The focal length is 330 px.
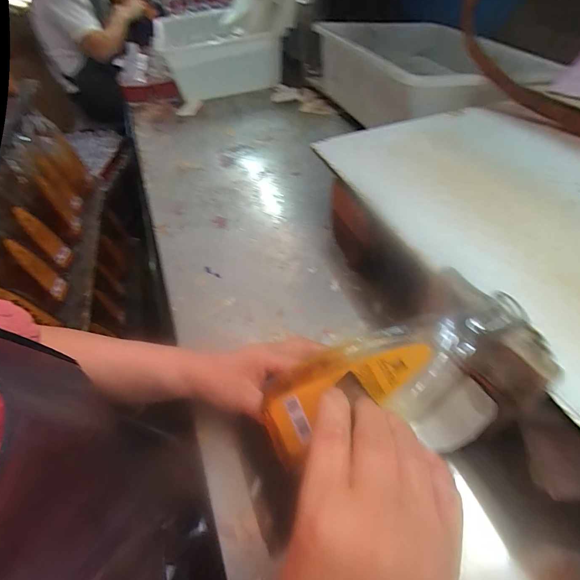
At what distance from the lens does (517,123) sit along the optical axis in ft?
1.828

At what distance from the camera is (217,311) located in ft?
1.599

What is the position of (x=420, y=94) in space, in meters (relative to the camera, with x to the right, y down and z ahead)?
(0.251, -0.377, 0.640)

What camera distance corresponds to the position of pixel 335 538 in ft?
0.468

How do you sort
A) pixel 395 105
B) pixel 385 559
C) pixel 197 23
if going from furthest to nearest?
pixel 197 23, pixel 395 105, pixel 385 559

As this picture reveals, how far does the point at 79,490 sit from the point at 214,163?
0.716m

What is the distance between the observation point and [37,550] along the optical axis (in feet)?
0.586

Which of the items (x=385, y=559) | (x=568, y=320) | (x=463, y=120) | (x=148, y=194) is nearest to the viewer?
(x=385, y=559)

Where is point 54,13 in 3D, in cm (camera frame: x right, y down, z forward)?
(-81.2, -95.3, 115.2)

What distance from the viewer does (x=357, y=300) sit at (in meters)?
0.489

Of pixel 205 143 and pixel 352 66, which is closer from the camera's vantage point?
pixel 352 66

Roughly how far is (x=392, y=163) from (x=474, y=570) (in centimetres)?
49.4

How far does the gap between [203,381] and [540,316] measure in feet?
1.057

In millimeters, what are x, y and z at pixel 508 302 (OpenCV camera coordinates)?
(174, 10, 260)

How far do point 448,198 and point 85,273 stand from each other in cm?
66.6

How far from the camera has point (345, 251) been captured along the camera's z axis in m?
0.544

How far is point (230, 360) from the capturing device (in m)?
0.333

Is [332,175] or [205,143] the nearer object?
[332,175]

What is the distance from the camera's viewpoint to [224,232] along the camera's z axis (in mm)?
617

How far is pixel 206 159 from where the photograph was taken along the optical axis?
0.800 meters

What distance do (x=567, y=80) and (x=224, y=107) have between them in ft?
2.760

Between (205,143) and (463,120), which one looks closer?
(463,120)

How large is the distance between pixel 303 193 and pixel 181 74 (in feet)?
2.427
